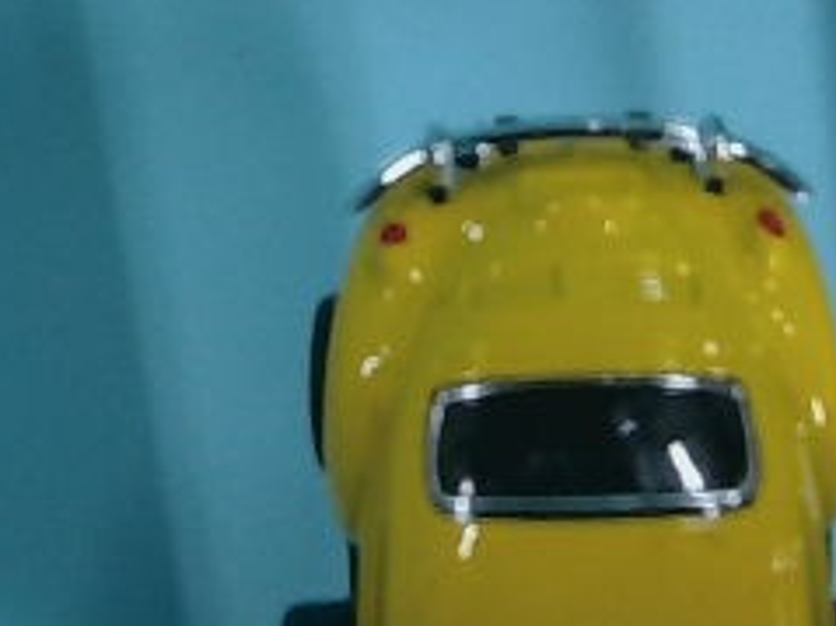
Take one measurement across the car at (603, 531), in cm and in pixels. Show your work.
Actual span ≈ 4.1 cm
Endpoints: (344, 531), (830, 531)
Apparent span = 830 − 344 = 486 px
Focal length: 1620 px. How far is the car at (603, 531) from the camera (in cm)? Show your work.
Distance = focal length × actual span / apparent span = 1620 × 4.1 / 486 = 13.7 cm
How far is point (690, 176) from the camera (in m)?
0.143
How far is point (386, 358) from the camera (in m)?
0.139
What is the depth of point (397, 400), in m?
0.138
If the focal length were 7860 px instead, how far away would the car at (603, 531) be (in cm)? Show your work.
Distance = focal length × actual span / apparent span = 7860 × 4.1 / 486 = 66.3 cm
